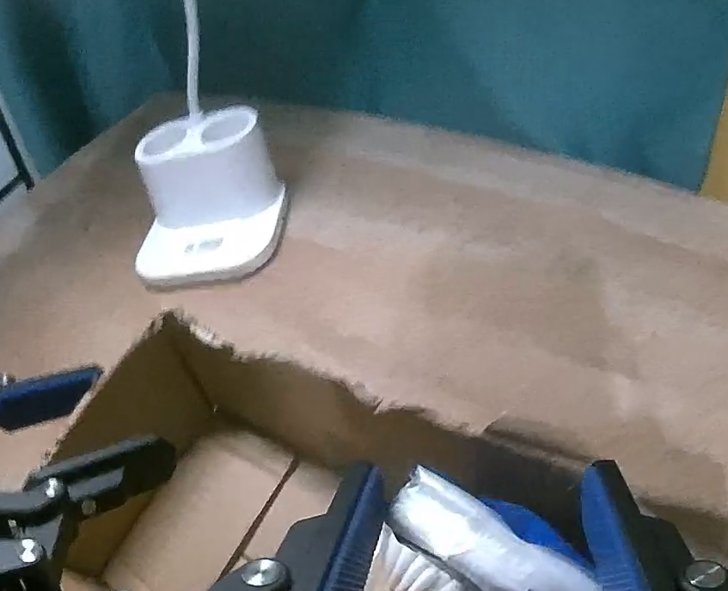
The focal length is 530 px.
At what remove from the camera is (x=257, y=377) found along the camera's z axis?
0.665 ft

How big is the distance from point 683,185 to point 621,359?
17.4 centimetres

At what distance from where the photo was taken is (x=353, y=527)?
90mm

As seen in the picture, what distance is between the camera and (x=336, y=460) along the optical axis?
8.29 inches

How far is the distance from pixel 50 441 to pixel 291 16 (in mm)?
378

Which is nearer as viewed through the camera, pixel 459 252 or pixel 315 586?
pixel 315 586

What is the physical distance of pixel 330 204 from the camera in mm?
380

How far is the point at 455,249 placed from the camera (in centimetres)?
32.1

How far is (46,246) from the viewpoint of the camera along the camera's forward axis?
1.405 feet

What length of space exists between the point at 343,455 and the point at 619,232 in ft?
0.738

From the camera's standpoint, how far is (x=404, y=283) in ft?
1.006

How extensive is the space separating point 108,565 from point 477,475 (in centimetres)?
18.0

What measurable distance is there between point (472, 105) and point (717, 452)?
307mm

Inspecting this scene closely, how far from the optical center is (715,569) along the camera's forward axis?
0.061m

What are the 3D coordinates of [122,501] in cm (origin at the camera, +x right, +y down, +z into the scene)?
(-7.7, 5.9, 14.1)

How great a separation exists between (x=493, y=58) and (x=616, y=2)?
4.07 inches

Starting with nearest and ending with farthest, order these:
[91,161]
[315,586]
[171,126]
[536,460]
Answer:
[315,586] < [536,460] < [171,126] < [91,161]

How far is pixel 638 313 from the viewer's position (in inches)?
10.15

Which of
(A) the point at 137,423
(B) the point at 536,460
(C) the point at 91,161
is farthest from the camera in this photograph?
(C) the point at 91,161

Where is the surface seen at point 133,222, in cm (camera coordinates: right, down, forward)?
(-19.5, -6.2, 41.4)

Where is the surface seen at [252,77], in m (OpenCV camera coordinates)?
(-0.123, -0.222, 0.508)

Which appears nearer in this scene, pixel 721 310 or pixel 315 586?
pixel 315 586
